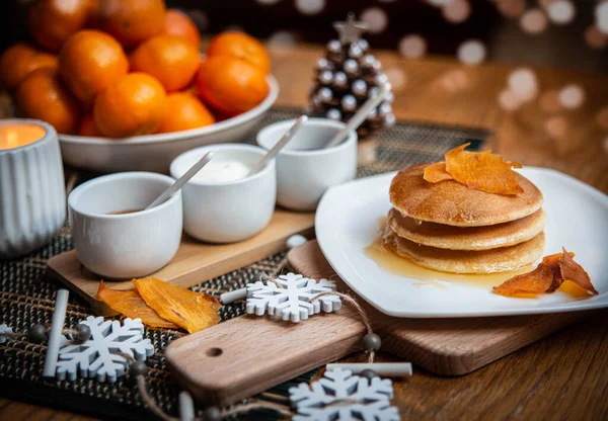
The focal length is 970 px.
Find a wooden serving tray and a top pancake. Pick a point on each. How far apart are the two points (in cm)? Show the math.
Wooden serving tray: at (335, 338), depth ≈ 59.8 cm
Top pancake: at (459, 200), depth ≈ 64.1 cm
Gap across the image ≈ 11.9 cm
Depth gap = 64.1 - 59.8 = 4.3 cm
Distance = √(gap across the image² + depth gap²) = √(11.9² + 4.3²) = 12.7 cm
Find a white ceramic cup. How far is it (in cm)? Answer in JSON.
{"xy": [125, 230], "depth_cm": 64.0}
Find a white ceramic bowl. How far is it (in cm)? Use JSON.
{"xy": [158, 144], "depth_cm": 76.5}
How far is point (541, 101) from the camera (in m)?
1.041
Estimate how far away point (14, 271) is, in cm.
69.8
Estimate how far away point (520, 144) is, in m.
0.925
